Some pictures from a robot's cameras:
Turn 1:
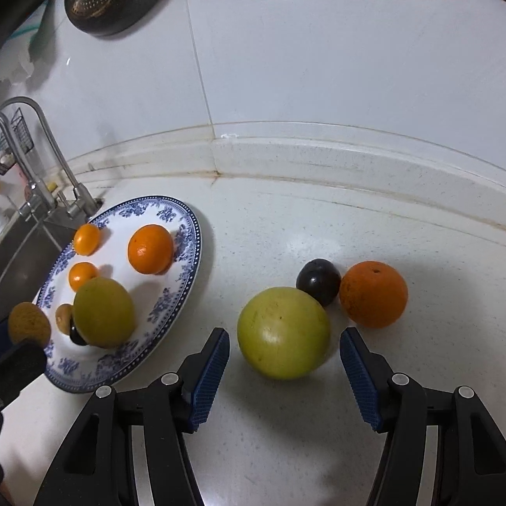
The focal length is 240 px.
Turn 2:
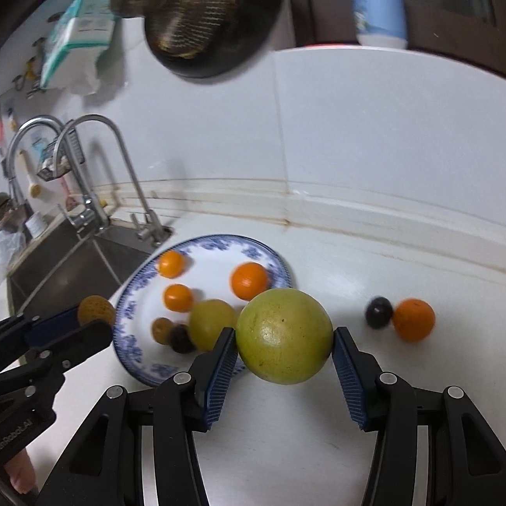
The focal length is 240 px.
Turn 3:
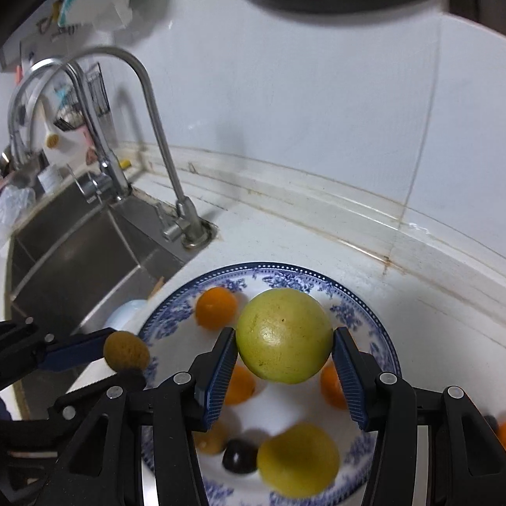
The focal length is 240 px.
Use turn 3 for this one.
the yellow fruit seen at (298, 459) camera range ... 9.6 cm
